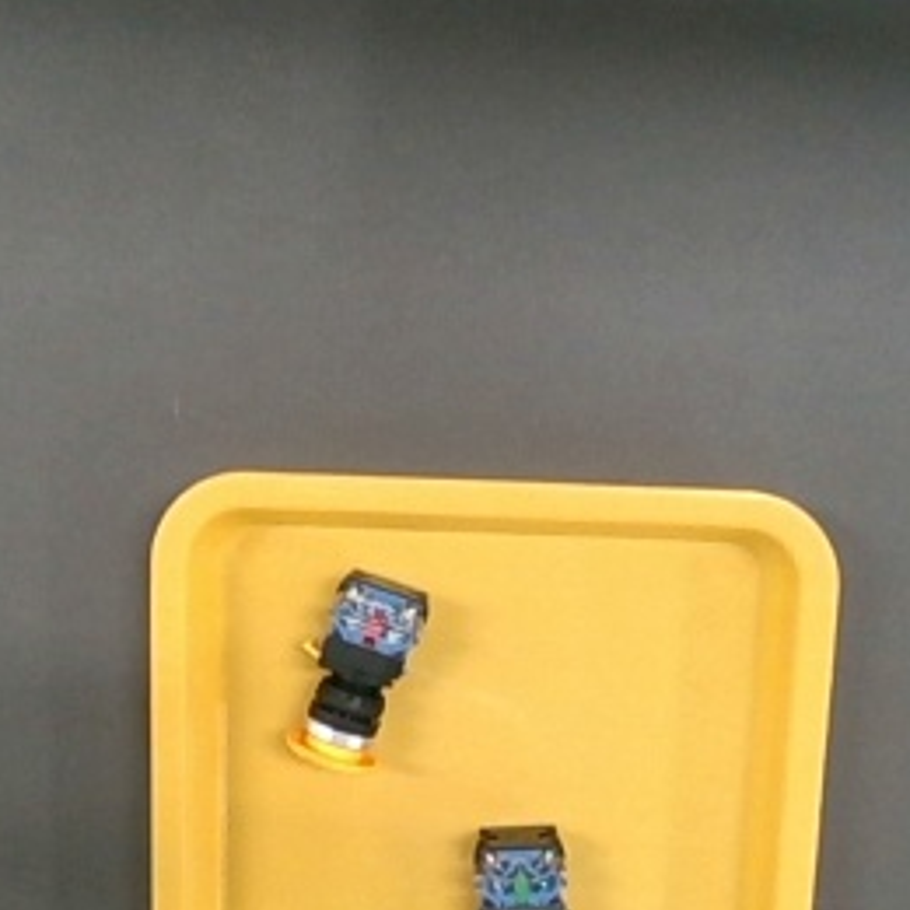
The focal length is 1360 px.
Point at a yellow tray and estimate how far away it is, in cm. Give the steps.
Position in the image: (621, 673)
Endpoints: (155, 854), (809, 890)
Size in the image = sqrt((809 - 155)^2 + (890 - 854)^2) = 655 px
True size ≈ 26.4 cm
Depth = focal length * true size / size in the image = 1360 * 26.4 / 655 = 54.8 cm
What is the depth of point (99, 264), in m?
0.548
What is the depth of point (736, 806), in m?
0.561
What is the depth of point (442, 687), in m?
0.563
